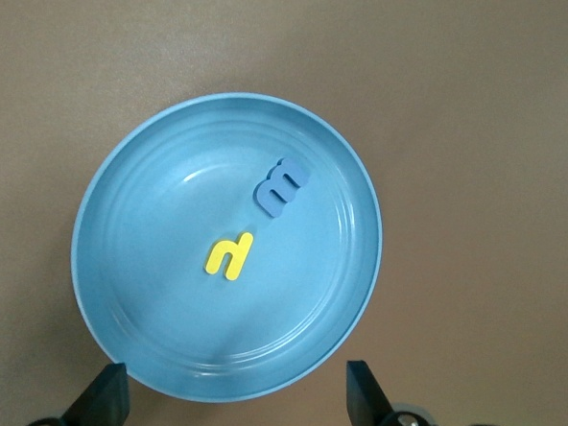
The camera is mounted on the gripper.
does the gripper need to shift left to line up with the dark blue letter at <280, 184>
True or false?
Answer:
false
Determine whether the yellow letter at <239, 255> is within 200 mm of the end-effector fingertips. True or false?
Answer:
true
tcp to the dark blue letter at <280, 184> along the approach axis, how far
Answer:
89 mm
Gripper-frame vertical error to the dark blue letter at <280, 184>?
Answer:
up: 81 mm
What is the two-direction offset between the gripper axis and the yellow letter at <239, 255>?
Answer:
left: 4 mm / up: 35 mm
